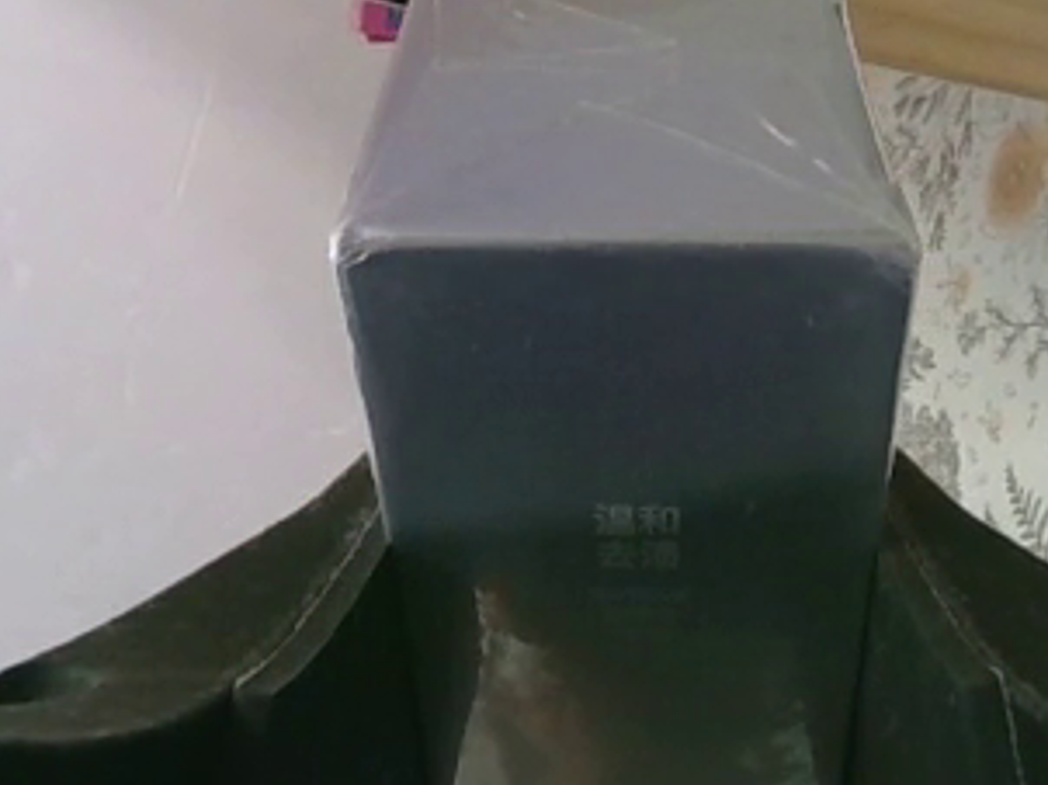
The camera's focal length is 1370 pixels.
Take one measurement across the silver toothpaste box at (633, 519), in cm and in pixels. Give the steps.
Real span: about 3.7 cm
Endpoints: (386, 519), (879, 519)
Span in pixels = 879 - 386 = 493 px
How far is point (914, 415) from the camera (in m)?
0.573
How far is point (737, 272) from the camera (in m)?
0.089
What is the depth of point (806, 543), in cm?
10.4
